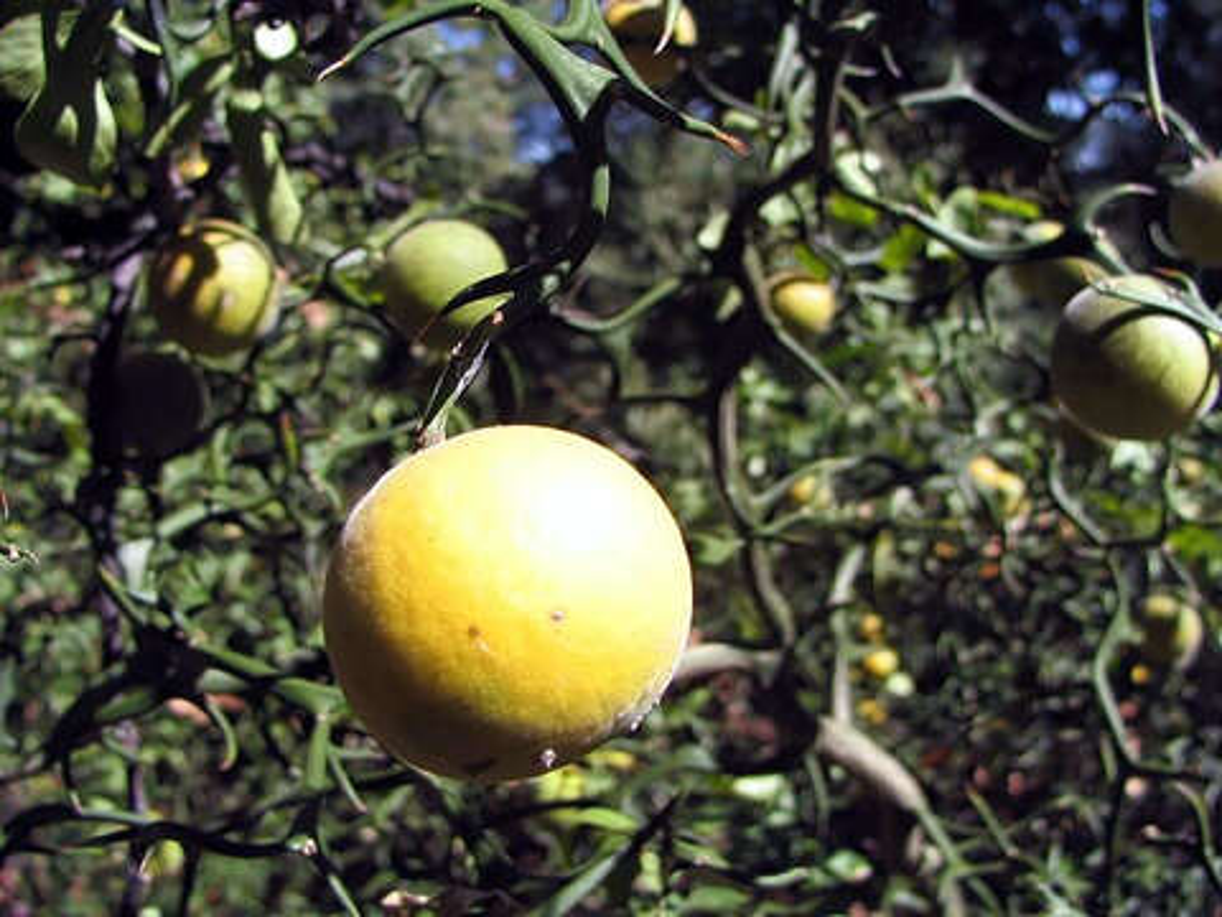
What's the straight distance from the large yellow fruit located at column 507, row 602 over to the green fruit located at column 1131, row 362 (cm)? Answer in a sentence. The estimated distance from the green fruit located at column 1131, row 362 to the large yellow fruit located at column 507, row 602 is 18.4cm.
please estimate depth for the large yellow fruit located at column 507, row 602
In cm, please. Answer in a sentence. The large yellow fruit located at column 507, row 602 has a depth from the camera of 25.1cm.
Could you work out the distance between the spot at column 596, row 475 and the spot at column 441, row 722 (cm)? Answer in a sentence. The real-world distance between the spot at column 596, row 475 and the spot at column 441, row 722 is approximately 4.0cm.
